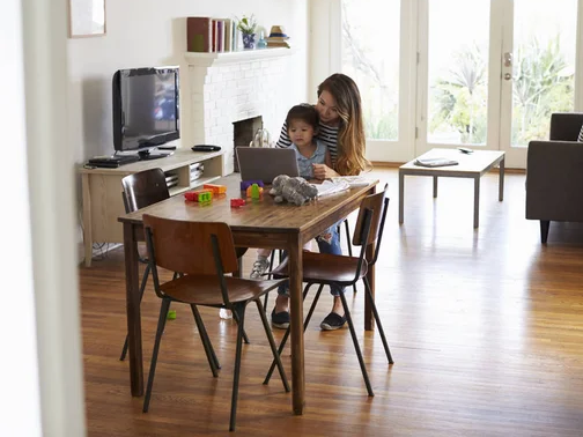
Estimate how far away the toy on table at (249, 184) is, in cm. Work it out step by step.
Edges: (240, 186), (264, 184)
True size ≈ 11.1 cm
Size in pixels = √((264 - 240)² + (186 - 184)²) = 24 px
Focal length ≈ 920 px
Distance from the camera = focal length · true size / size in pixels = 920 · 11.1 / 24 = 425.5 cm
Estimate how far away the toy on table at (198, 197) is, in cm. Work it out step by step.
Edges: (184, 197), (213, 195)
True size ≈ 12.7 cm
Size in pixels = √((213 - 184)² + (197 - 195)²) = 29 px
Distance from the camera = focal length · true size / size in pixels = 920 · 12.7 / 29 = 402.9 cm
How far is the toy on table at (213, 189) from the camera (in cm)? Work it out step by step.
Edges: (203, 188), (226, 190)
True size ≈ 10.7 cm
Size in pixels = √((226 - 203)² + (190 - 188)²) = 23 px
Distance from the camera = focal length · true size / size in pixels = 920 · 10.7 / 23 = 428.0 cm
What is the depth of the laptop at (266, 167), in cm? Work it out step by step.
Edges: (237, 165), (297, 167)
True size ≈ 28.5 cm
Size in pixels = √((297 - 237)² + (167 - 165)²) = 60 px
Distance from the camera = focal length · true size / size in pixels = 920 · 28.5 / 60 = 437.0 cm
